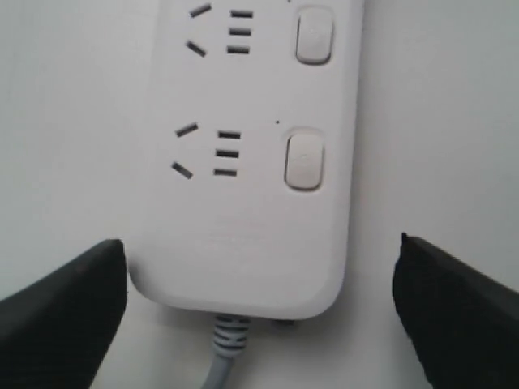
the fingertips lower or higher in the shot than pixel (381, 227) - lower
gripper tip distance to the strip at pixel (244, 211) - 2 centimetres
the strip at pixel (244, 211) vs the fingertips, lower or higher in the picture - higher
